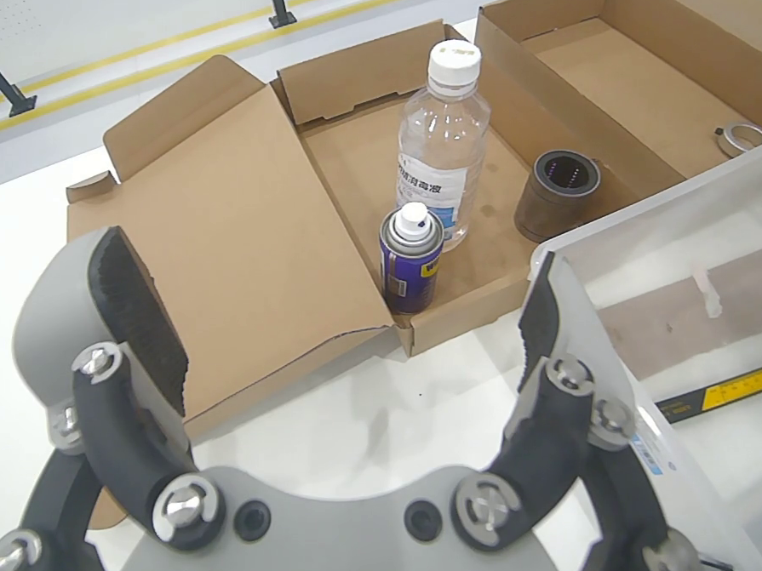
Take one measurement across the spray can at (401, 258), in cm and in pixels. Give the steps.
Real size: about 4.0 cm
Opposite edges: (381, 258), (439, 258)
Apparent size = 439 - 381 = 58 px
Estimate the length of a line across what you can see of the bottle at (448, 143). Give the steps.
Real size: about 6.0 cm
Opposite edges: (398, 138), (485, 148)
Apparent size = sqrt((485 - 398)^2 + (148 - 138)^2) = 88 px
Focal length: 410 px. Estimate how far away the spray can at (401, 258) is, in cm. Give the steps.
Depth = focal length * real size / apparent size = 410 * 4.0 / 58 = 28.3 cm
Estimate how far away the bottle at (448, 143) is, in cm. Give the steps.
Depth = focal length * real size / apparent size = 410 * 6.0 / 88 = 28.0 cm
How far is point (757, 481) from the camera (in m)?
0.24
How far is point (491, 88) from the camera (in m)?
0.43
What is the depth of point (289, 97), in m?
0.45
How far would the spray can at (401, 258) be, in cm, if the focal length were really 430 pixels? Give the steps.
Depth = focal length * real size / apparent size = 430 * 4.0 / 58 = 29.7 cm
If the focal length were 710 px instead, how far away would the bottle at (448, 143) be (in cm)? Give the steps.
Depth = focal length * real size / apparent size = 710 * 6.0 / 88 = 48.4 cm
